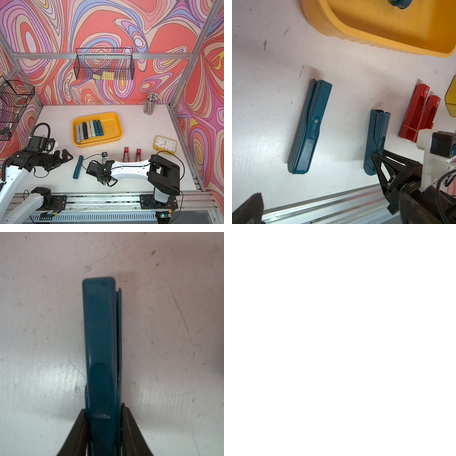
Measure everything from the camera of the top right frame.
What is the remaining forward travel for the fingers to reach the teal pruning pliers at (377,132)? Use cm. Just the number. -> 19
Ignoring left-right and up-down, how far ahead of the fingers along the gripper's pointing direction is the aluminium rail at (323,205)? Use cm. Just the number. -> 13
Determine the left-right offset of the teal pruning pliers at (377,132) from the fingertips. Use cm. Just the number. Count left as positive. -> -10
How far laterally do the gripper fingers have to travel to be aligned with the aluminium rail at (323,205)? Use cm. Just the number. Positive means left. -> +1
